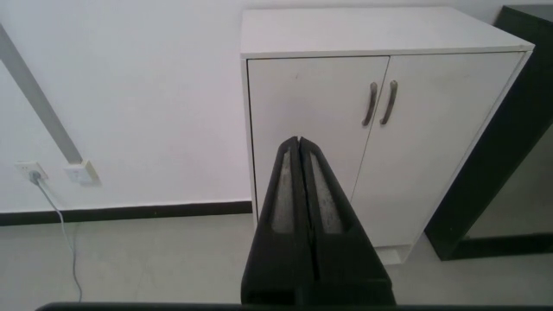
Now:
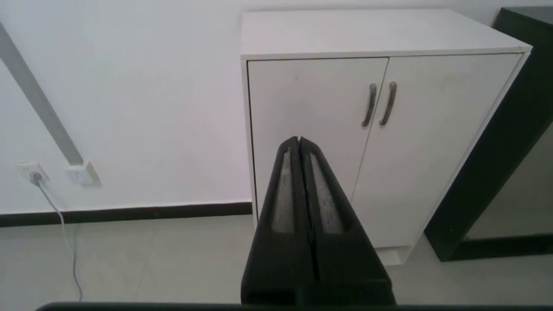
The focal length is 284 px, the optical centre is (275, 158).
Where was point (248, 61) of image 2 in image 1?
[248, 60]
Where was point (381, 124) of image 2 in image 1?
[382, 124]
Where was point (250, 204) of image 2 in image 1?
[249, 203]
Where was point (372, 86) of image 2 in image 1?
[373, 85]
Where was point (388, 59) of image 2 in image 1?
[389, 57]
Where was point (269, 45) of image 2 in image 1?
[269, 44]
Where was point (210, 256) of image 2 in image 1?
[210, 255]
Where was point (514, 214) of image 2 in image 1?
[514, 214]
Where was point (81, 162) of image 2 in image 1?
[80, 161]
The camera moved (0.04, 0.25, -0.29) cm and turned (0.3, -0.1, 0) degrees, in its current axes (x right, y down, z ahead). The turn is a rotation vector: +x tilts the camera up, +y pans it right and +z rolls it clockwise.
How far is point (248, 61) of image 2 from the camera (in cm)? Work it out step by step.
Same point in image 1: (248, 60)
Lens distortion: small
Without the rotation = (248, 60) rotated by (-0.3, 0.1, 0) degrees = (249, 62)
Shift in x = 249 − 248 = 1 px, too small to triangulate
Depth by eye ≈ 46.6 cm
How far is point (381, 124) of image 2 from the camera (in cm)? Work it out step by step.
Same point in image 1: (382, 124)
Lens distortion: small
Without the rotation = (382, 124) rotated by (-0.3, 0.1, 0) degrees = (383, 125)
Shift in x = 383 − 381 = 2 px, too small to triangulate
Depth by eye ≈ 58.5 cm
